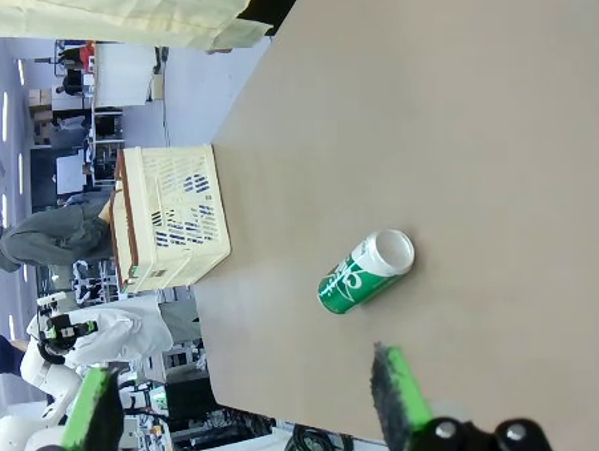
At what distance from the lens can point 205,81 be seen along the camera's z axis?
3.03 m

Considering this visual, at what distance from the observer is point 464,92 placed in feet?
1.30

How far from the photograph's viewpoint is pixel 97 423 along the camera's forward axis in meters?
0.11

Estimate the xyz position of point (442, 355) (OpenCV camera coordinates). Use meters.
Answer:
(0.144, 0.127, 0.449)

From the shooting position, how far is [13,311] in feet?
16.54

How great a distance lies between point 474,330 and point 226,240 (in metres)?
0.65

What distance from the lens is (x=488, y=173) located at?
1.260ft

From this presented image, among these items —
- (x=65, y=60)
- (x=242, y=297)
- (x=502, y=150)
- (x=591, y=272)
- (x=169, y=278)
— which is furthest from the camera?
(x=65, y=60)

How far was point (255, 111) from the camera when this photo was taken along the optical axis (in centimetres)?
80.5

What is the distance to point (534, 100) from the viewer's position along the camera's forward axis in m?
0.33

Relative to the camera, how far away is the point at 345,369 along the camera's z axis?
0.61m

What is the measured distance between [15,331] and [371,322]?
19.210 ft

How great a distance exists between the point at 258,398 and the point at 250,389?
43 mm

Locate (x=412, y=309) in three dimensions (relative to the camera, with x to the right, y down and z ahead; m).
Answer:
(0.120, 0.087, 0.489)

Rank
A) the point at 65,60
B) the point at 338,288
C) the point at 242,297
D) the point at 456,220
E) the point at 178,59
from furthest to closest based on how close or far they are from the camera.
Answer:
the point at 65,60 → the point at 178,59 → the point at 242,297 → the point at 338,288 → the point at 456,220

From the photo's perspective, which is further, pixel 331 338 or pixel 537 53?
pixel 331 338

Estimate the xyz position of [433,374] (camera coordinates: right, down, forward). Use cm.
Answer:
(14.0, 15.1, 46.3)

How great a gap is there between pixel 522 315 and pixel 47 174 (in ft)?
16.89

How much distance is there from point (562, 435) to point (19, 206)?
5322mm

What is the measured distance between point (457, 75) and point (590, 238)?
18.6 centimetres

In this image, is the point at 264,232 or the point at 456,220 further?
the point at 264,232

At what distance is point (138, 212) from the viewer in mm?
913

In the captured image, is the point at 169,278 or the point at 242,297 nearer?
the point at 242,297
